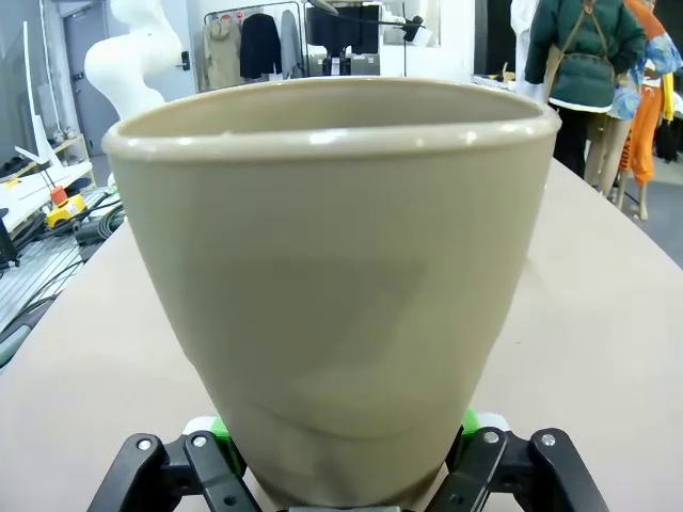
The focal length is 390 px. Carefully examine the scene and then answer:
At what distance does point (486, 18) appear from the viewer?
10.957 feet

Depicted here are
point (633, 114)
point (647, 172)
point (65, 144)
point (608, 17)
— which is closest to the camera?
point (608, 17)

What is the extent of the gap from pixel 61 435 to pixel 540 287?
1.141 feet

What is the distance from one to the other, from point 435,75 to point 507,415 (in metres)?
4.191

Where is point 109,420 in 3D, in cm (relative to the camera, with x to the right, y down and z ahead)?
(-13.7, 8.8, 18.5)

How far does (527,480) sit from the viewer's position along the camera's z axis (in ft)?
0.278

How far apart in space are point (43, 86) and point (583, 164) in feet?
13.539

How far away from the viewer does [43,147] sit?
0.696m

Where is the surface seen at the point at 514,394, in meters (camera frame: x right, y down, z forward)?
(0.096, 0.070, 0.194)

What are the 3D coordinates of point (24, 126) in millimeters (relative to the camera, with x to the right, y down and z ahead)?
(-869, -391, 738)

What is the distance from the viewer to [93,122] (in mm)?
3946

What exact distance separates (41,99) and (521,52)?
3.776 meters

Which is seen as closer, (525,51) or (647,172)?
(525,51)

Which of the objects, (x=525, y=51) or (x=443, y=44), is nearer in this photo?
(x=525, y=51)

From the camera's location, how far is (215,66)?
336.7 cm

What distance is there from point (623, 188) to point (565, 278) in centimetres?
285.3

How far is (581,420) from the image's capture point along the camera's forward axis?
17.3cm

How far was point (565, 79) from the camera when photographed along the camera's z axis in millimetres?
1405

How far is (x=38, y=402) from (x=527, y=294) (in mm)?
357

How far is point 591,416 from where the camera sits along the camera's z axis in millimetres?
174

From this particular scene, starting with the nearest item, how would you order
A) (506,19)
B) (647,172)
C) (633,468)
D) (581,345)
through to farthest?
(633,468), (581,345), (647,172), (506,19)

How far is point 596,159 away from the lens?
71.10 inches

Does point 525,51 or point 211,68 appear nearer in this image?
point 525,51
